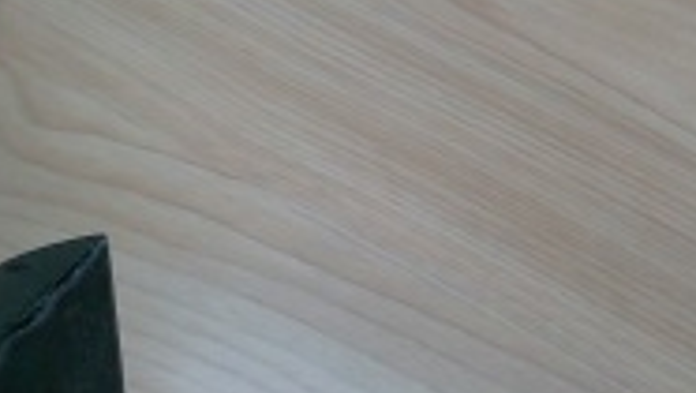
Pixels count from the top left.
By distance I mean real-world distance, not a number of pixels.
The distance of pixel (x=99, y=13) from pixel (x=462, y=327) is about 14.4 cm.
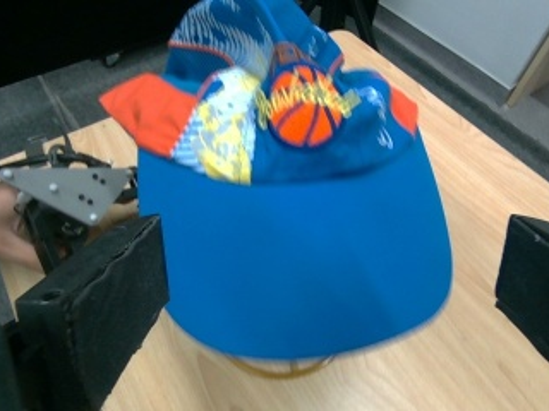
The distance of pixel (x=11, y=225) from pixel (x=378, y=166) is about 34.0 cm.
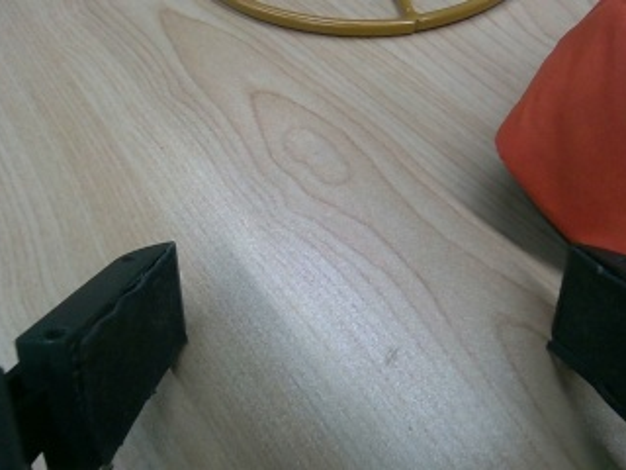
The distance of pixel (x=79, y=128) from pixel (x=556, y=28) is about 16.2 cm.
